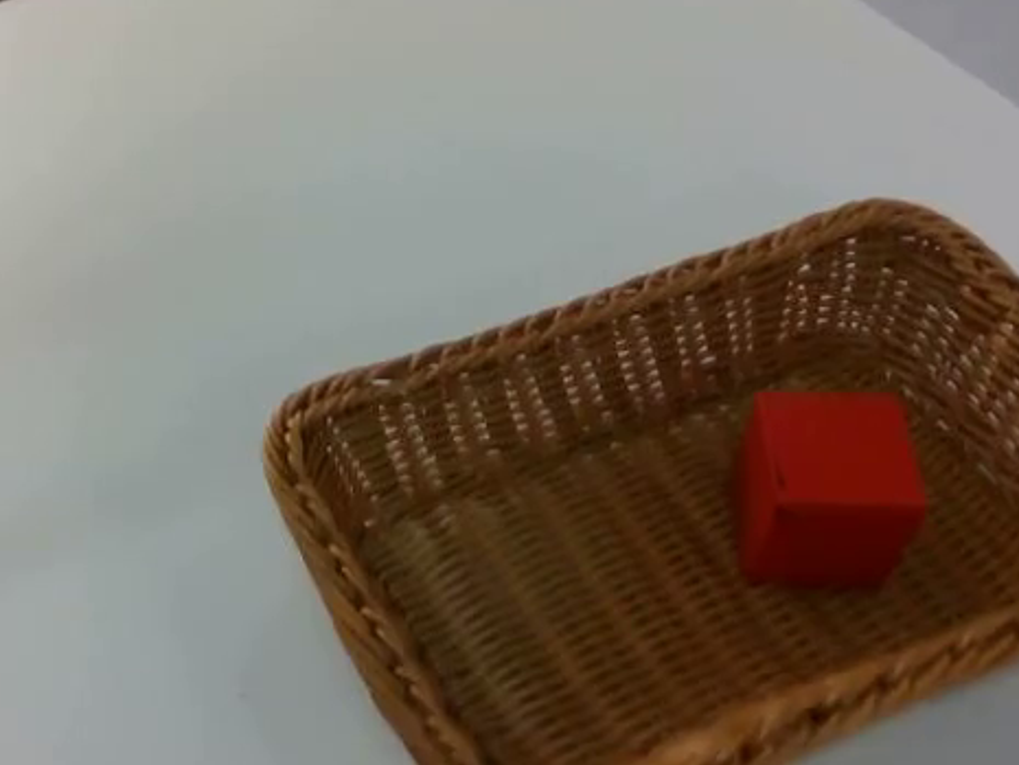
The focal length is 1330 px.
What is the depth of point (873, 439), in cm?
45.3
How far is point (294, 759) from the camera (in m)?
0.46
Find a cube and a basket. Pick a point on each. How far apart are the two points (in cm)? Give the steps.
Cube: at (827, 487), depth ≈ 44.2 cm
Basket: at (358, 608), depth ≈ 42.6 cm
Gap across the image ≈ 15.9 cm
Depth gap = 44.2 - 42.6 = 1.6 cm
Distance = sqrt(gap across the image^2 + depth gap^2) = sqrt(15.9^2 + 1.6^2) = 16.0 cm
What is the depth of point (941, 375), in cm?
52.5
